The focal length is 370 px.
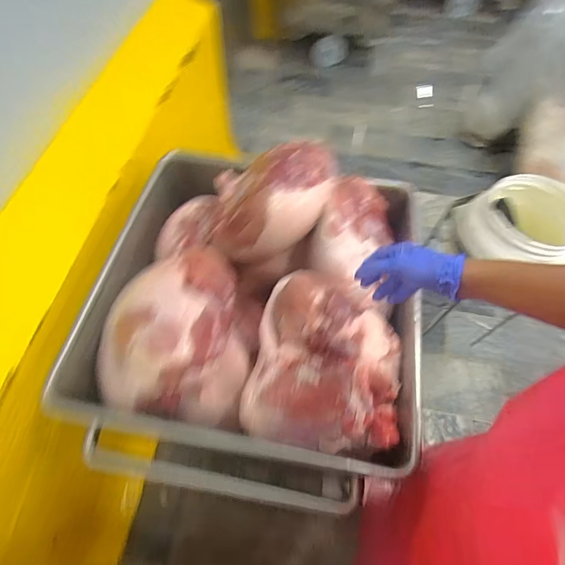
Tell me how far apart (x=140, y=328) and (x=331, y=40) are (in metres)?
2.225

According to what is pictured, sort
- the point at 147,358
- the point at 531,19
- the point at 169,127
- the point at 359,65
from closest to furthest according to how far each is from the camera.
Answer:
the point at 147,358, the point at 531,19, the point at 169,127, the point at 359,65

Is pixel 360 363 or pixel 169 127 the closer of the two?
pixel 360 363

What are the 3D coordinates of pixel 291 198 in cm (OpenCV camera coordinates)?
(1.7, -16.6, 73.1)

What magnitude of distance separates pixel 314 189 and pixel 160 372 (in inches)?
18.06

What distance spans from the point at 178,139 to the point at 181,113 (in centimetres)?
12.4

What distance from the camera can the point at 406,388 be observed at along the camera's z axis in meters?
0.707

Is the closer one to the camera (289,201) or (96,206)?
(289,201)

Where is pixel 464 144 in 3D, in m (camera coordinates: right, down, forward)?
(0.943, -0.721, 1.935)

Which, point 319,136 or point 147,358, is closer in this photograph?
point 147,358

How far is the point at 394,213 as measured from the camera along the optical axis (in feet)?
5.637

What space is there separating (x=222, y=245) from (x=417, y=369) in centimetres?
47.2

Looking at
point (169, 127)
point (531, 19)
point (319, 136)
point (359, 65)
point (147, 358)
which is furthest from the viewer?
point (359, 65)

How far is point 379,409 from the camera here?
2.322 ft

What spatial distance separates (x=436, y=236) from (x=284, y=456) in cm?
78.1

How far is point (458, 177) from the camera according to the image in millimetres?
1867

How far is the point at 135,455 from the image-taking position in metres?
0.650

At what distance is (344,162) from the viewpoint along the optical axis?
184.4cm

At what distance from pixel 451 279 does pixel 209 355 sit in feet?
1.284

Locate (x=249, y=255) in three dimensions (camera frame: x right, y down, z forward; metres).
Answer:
(-0.076, -0.062, 0.841)

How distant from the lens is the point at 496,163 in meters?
1.884

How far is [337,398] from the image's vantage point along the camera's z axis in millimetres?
616

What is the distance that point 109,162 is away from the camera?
5.884 feet
